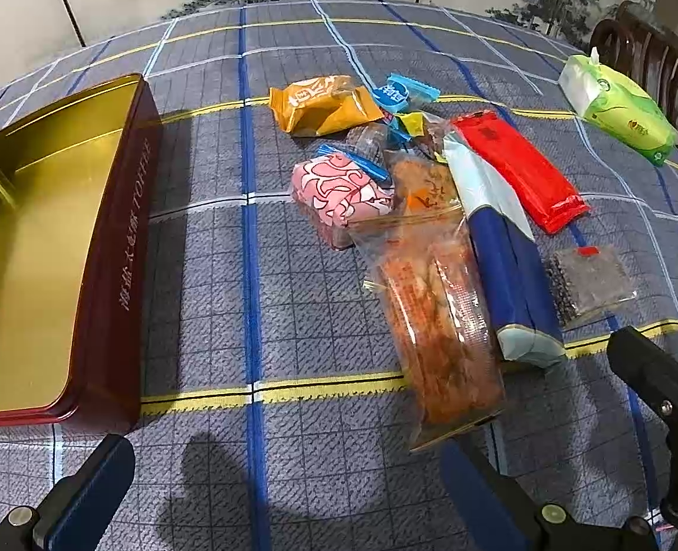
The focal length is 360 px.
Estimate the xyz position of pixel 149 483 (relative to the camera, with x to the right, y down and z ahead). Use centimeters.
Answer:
(-7.6, 8.3, 11.5)

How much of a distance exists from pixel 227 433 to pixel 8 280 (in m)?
0.19

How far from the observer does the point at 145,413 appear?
13.2 cm

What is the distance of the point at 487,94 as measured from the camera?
0.962ft

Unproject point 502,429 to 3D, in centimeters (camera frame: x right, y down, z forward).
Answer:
(7.5, 6.4, 14.0)

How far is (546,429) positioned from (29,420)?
8.60 inches

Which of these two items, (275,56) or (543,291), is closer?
(543,291)

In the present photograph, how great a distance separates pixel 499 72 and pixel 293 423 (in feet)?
1.33

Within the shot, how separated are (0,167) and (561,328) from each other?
430 millimetres

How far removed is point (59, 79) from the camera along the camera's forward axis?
33.2 centimetres

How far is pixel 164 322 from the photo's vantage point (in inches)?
6.15

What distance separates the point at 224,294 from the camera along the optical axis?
0.17 m

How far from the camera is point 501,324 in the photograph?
13.2cm

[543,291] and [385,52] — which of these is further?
[385,52]

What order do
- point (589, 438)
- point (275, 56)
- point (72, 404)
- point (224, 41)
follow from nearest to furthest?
point (72, 404) → point (589, 438) → point (275, 56) → point (224, 41)

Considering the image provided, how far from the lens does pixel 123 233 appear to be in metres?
0.15

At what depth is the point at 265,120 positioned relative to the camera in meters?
0.24

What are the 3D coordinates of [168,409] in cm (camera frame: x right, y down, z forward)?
(-7.2, 5.6, 13.4)

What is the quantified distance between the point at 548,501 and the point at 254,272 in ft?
0.59

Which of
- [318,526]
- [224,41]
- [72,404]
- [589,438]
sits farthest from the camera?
[224,41]

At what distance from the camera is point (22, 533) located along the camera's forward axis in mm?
39

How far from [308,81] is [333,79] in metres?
0.02

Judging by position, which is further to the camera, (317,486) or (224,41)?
(224,41)
